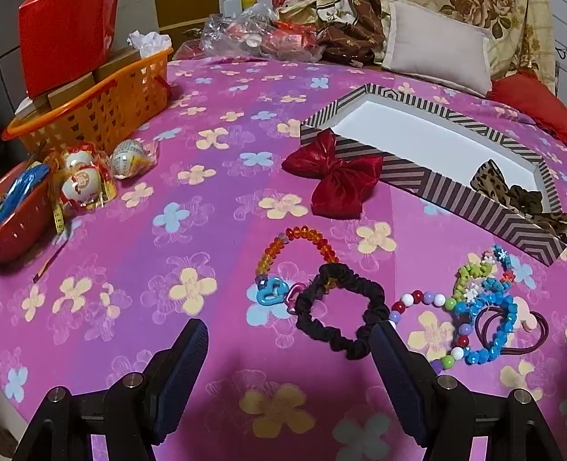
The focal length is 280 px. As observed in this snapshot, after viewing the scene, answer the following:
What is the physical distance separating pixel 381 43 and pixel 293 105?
0.63m

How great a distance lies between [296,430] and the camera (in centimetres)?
13.6

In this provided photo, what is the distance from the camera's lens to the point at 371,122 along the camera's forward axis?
0.39 meters

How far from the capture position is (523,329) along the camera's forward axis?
0.537ft

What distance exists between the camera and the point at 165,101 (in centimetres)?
47.4

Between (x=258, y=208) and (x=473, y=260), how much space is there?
0.21 metres

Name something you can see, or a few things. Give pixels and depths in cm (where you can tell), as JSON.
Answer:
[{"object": "black scrunchie", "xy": [340, 312], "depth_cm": 19.1}, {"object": "orange bead bracelet", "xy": [296, 250]}, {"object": "red bow", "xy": [338, 177], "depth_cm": 26.9}, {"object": "striped box", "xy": [443, 186], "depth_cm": 24.6}, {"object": "red bowl", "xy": [2, 218]}, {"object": "orange basket", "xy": [103, 98], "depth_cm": 31.7}]

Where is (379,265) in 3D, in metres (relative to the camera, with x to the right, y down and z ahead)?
(0.077, 0.027, 0.218)

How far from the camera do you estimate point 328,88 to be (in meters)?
0.51

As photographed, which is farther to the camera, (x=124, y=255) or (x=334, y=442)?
(x=124, y=255)

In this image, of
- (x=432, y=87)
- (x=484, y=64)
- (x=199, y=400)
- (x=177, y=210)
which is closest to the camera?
(x=199, y=400)

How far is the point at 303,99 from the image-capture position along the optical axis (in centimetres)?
46.7

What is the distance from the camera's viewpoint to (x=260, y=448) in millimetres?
128

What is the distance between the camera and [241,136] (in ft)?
1.18

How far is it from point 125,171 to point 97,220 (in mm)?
67

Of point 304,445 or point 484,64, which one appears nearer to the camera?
point 304,445

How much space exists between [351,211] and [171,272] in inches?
6.41

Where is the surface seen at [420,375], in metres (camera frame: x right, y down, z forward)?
(0.044, 0.045, 0.074)
